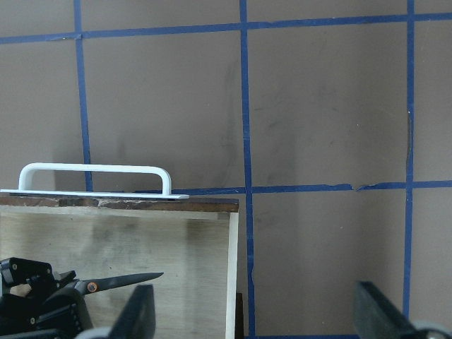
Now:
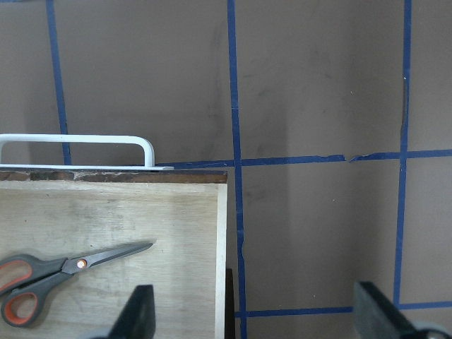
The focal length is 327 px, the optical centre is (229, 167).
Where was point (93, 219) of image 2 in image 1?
[112, 243]
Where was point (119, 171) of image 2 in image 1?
[139, 199]
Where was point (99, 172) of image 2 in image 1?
[121, 200]
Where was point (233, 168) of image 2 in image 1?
[244, 195]
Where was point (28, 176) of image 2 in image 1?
[57, 203]
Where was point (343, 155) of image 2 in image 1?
[350, 184]
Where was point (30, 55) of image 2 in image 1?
[60, 89]
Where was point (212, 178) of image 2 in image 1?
[224, 207]
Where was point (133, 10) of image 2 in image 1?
[154, 50]
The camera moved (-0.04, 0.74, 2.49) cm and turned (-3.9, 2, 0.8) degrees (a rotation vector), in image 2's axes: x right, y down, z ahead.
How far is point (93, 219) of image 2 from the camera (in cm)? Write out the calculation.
In image 1: (112, 243)
Lens distortion: small
With the camera's turn undone = (112, 243) rotated by (3.9, -2, -0.8) degrees = (102, 222)
Parallax in x = 102 - 93 = 9 px, too small to triangulate
Depth ≈ 35.8 cm
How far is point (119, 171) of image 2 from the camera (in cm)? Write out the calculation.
In image 1: (139, 199)
Lens distortion: small
With the camera's turn undone = (139, 199) rotated by (3.9, -2, -0.8) degrees = (127, 178)
Parallax in x = 127 - 119 = 8 px, too small to triangulate
Depth ≈ 29.9 cm
